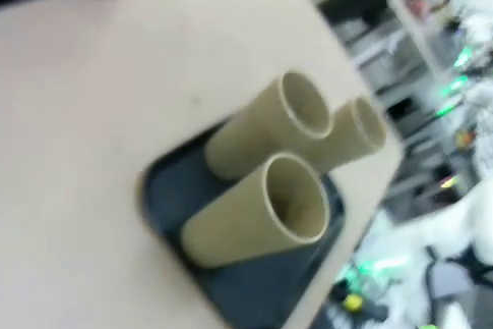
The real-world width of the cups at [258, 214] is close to 8 cm.
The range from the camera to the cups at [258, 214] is 32 cm.
